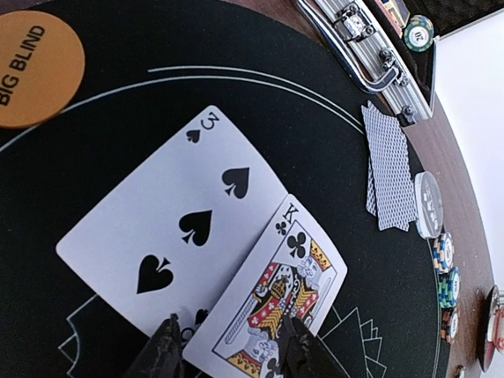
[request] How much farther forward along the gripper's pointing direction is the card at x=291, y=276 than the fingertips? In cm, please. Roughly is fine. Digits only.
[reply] 4
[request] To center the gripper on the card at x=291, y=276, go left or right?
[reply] right
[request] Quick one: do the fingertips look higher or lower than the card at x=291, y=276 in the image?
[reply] lower
